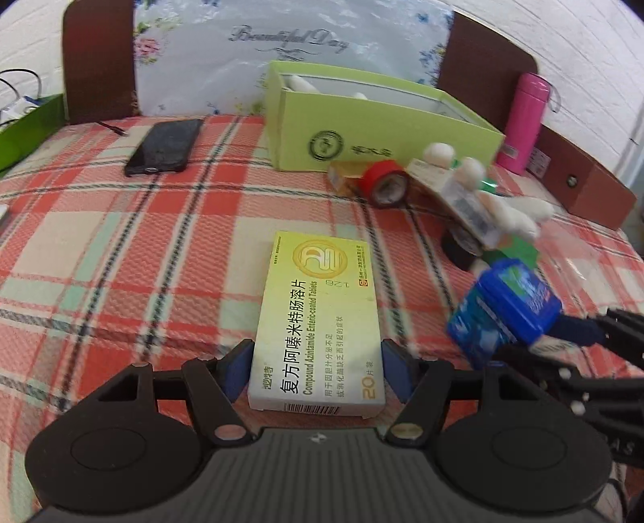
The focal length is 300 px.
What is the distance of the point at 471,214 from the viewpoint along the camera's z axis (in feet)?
0.69

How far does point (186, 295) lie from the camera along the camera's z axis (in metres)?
0.18

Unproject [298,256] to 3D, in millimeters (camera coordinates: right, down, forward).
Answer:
(-11, -9, 176)

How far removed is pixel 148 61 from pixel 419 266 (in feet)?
1.57

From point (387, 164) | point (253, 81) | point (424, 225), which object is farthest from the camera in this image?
point (253, 81)

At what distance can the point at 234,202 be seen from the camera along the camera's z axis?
25.0cm

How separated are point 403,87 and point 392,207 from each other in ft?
0.80

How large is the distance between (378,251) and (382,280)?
31 mm

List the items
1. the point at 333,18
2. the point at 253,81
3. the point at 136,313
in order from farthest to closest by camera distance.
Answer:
the point at 253,81
the point at 333,18
the point at 136,313

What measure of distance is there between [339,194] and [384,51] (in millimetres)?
283

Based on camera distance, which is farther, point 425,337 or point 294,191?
point 294,191

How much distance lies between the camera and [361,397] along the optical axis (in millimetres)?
127

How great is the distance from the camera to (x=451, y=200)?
21.4cm

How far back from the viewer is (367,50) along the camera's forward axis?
35.3 cm

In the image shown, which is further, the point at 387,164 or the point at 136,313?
the point at 387,164

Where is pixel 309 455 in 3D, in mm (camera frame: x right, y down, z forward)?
(-2, 37, 53)

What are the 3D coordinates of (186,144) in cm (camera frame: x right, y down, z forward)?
(-15.1, -14.7, 29.7)

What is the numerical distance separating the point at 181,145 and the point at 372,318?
288mm

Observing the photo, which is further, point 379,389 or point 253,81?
point 253,81

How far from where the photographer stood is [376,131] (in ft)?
0.89

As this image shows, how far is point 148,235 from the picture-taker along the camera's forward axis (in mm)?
208

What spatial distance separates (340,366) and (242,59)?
17.21 inches

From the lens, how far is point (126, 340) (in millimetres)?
148
